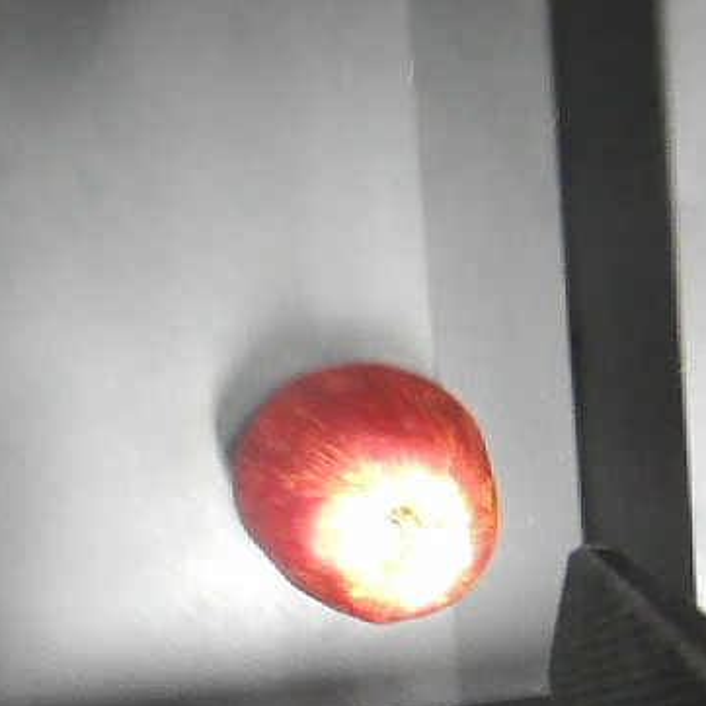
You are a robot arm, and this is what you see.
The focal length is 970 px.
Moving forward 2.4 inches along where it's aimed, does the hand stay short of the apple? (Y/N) Y
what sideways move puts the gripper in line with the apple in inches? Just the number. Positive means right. 1.0
